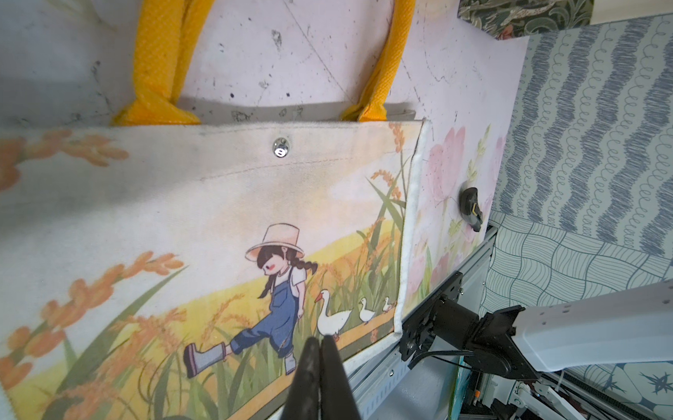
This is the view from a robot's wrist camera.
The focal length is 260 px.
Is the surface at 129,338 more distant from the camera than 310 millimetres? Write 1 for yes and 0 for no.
0
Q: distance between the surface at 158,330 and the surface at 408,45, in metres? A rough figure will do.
It comes to 0.29 metres.
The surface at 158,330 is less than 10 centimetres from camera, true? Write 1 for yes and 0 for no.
0
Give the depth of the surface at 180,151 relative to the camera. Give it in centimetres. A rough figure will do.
Maybe 12 centimetres.
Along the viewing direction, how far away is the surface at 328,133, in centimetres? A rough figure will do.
It's about 19 centimetres away.
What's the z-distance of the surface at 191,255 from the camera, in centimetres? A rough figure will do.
Approximately 14 centimetres.
